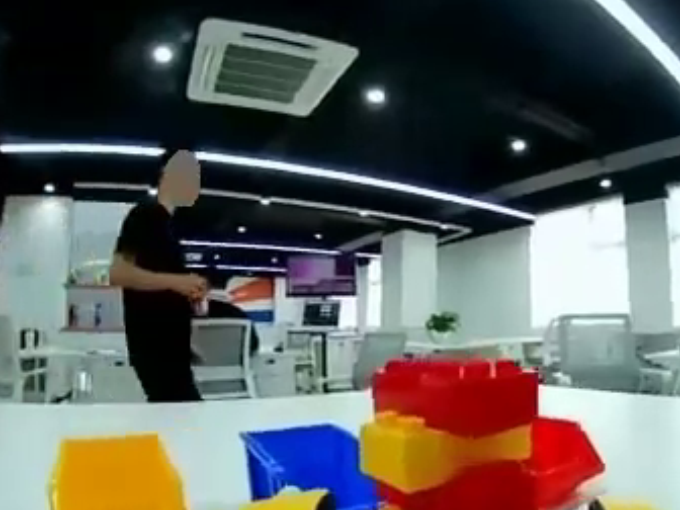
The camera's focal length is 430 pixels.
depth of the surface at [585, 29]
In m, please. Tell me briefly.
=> 2.18m from the camera.
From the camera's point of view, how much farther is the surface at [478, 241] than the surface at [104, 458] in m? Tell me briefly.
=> 5.58m.
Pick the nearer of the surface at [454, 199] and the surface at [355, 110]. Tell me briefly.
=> The surface at [355, 110], I think.
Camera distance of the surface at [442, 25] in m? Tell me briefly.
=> It's 2.41m away.
